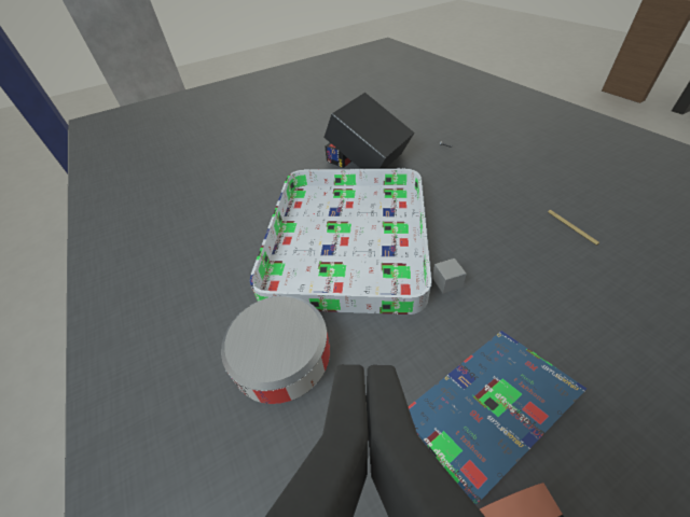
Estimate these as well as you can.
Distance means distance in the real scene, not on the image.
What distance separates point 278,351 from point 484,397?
0.160 meters
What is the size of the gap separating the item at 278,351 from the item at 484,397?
0.067 meters
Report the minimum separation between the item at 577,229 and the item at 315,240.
0.145 meters
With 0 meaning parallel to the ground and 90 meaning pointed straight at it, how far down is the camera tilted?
47°
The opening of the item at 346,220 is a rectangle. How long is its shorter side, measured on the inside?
0.166 meters
